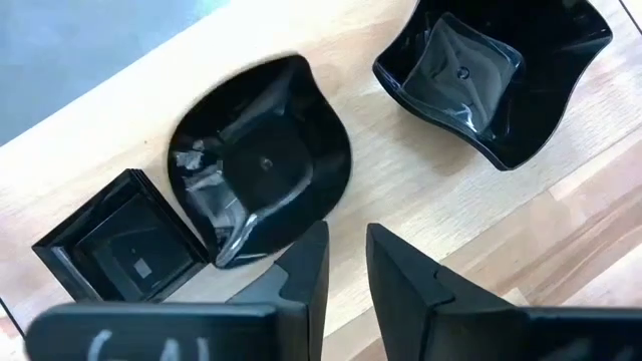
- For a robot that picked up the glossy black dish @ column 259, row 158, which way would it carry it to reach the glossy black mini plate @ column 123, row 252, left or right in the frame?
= left
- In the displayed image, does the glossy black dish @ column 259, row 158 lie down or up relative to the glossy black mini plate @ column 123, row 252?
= up
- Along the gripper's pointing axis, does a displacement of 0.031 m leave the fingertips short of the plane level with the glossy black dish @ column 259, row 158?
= yes
